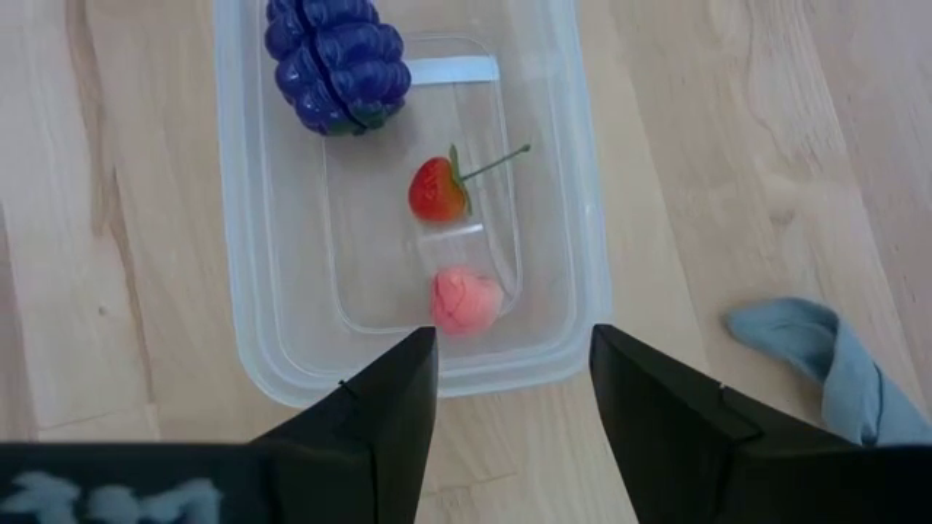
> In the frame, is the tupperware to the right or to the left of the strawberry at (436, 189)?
left
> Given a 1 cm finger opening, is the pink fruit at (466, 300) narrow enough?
no
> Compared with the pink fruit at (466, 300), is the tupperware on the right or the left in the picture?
left
